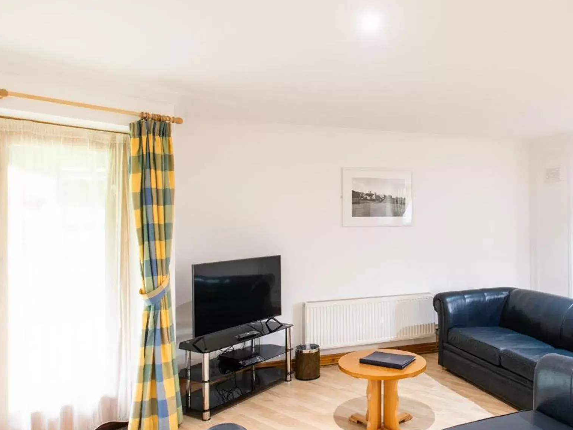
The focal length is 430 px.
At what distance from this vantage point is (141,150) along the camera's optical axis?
3.13m

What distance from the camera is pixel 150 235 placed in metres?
3.13

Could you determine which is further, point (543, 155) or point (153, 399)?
point (543, 155)

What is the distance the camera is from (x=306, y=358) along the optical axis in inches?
157

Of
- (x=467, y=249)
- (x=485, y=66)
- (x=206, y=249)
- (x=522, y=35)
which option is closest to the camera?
(x=522, y=35)

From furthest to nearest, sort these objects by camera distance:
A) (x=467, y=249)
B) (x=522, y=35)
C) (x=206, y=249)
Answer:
(x=467, y=249) > (x=206, y=249) > (x=522, y=35)

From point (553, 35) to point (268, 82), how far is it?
176cm

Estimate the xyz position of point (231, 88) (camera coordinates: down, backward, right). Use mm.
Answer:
(-910, -3189, -370)

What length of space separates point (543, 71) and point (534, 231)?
2.99 meters

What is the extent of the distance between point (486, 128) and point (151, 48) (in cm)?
338

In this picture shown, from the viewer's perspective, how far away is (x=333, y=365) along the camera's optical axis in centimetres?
437

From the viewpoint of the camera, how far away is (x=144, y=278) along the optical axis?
3110 mm

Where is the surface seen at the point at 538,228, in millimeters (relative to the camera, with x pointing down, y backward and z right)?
(157, -4781, 3065)

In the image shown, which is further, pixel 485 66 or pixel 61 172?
pixel 61 172

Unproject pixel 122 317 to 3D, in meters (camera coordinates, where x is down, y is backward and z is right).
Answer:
(0.75, -3.29, -1.16)

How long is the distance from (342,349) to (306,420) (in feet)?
4.46

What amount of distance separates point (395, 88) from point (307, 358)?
253 centimetres

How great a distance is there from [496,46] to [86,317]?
125 inches

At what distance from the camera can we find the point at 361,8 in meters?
1.85

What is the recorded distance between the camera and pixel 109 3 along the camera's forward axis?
1.97 m

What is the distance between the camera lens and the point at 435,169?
187 inches

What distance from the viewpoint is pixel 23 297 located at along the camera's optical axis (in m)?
2.97

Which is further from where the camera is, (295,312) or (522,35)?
(295,312)
